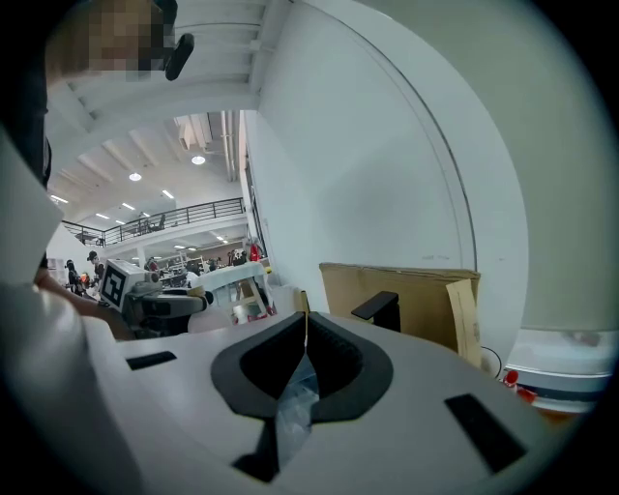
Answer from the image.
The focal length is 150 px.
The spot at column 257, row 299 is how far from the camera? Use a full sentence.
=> Along the camera's viewing axis, the spot at column 257, row 299 is 1.257 m out.
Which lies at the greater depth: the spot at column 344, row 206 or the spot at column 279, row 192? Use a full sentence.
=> Of the spot at column 344, row 206 and the spot at column 279, row 192, the more remote from the camera is the spot at column 279, row 192.
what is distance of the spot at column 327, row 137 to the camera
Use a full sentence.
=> The camera is separated from the spot at column 327, row 137 by 0.482 m.
